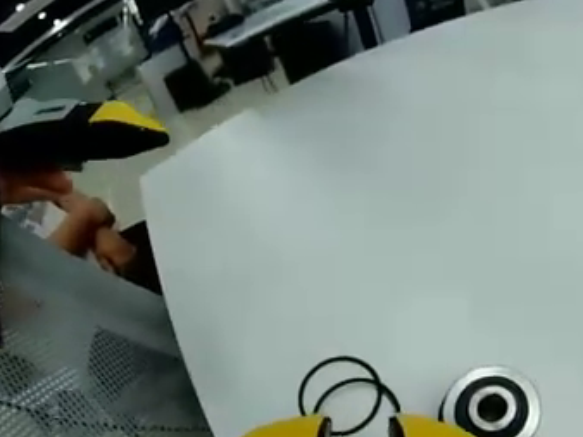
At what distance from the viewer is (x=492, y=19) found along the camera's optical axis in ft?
1.889

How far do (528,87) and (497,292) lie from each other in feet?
0.948

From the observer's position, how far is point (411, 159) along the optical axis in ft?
0.976

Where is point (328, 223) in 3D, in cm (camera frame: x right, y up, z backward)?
(2.8, -0.4, -27.4)

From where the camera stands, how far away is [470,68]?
41.1 centimetres

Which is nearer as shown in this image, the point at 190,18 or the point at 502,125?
the point at 502,125

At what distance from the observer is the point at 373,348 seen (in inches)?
7.21

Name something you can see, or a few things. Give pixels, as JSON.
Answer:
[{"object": "rings", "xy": [352, 406]}]

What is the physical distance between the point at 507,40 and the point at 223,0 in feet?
14.489

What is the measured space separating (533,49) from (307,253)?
1.526ft

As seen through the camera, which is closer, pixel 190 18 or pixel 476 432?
pixel 476 432

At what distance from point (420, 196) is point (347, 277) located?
87 millimetres

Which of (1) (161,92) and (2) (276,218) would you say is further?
(1) (161,92)

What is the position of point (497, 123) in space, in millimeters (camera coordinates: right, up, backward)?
(190, 93, -296)

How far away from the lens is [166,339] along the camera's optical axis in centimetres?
26.7

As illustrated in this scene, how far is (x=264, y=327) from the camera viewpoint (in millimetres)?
222

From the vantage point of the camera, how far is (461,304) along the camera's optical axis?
0.592 feet

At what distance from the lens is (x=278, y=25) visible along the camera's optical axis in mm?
573
